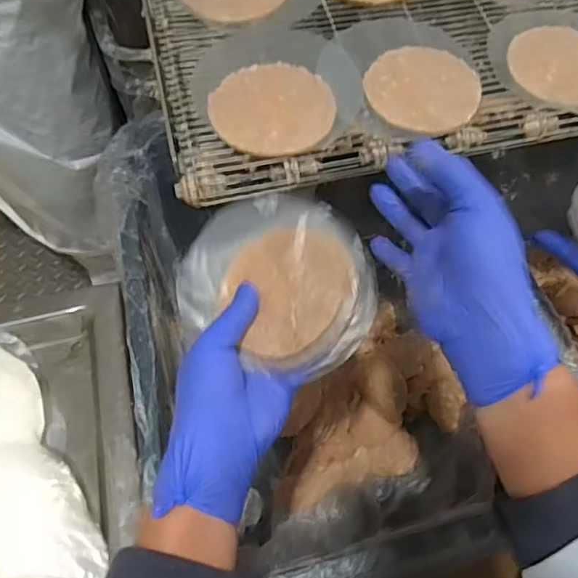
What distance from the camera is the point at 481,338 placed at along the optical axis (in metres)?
0.28

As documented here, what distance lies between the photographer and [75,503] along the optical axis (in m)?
0.47

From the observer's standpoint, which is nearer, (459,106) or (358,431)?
(459,106)

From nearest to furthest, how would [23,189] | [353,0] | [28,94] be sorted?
[353,0] < [28,94] < [23,189]

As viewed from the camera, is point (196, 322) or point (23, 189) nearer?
point (196, 322)

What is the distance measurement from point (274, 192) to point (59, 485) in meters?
0.29

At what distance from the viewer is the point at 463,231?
28.2 centimetres

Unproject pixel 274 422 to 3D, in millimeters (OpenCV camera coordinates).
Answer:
(-7, 87, 368)

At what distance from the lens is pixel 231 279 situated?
399 millimetres

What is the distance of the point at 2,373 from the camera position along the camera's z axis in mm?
512

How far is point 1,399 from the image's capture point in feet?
1.64

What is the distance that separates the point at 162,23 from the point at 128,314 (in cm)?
24.8

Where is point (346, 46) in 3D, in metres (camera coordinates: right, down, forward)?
(0.048, -0.190, 0.442)

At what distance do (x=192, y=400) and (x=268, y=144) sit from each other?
0.590ft

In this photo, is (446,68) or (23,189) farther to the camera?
(23,189)

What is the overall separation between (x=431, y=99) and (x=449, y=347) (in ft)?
0.68

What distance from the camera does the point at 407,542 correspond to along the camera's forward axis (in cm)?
41.3

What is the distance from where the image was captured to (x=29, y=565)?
448mm

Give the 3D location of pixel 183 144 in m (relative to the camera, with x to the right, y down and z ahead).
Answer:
(-0.070, -0.100, 0.409)

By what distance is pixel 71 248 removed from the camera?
40.41 inches

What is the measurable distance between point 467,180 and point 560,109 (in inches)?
6.65

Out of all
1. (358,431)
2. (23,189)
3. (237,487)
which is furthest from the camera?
(23,189)

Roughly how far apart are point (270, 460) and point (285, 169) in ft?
1.35
